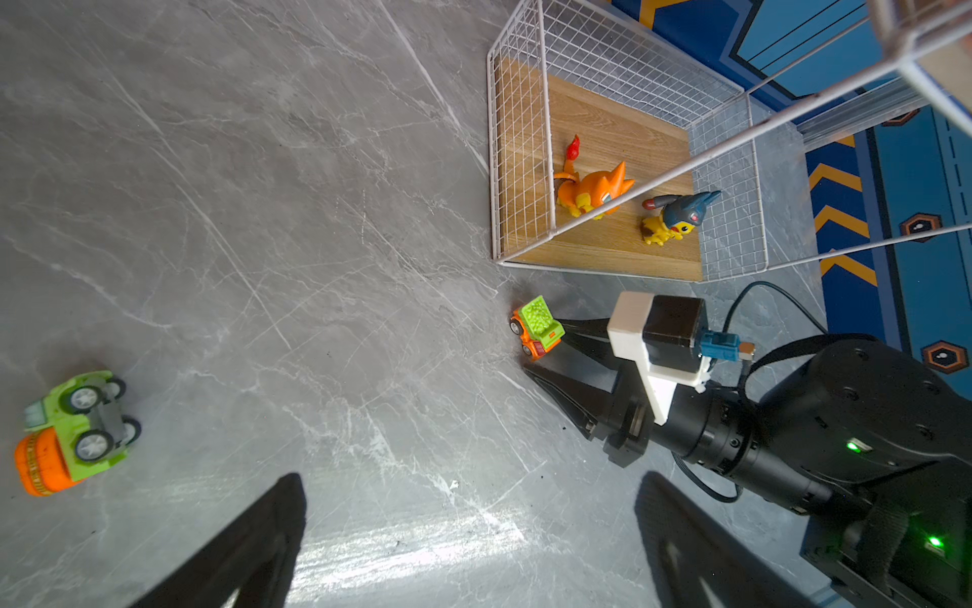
Which direction, left or right, aligns the end effector with the overturned green car near (79, 426)?
left
If we only count the gripper's forward direction, how far is the overturned green car near (79, 426) from the fingertips, in centimetres? Digits only.
6.3
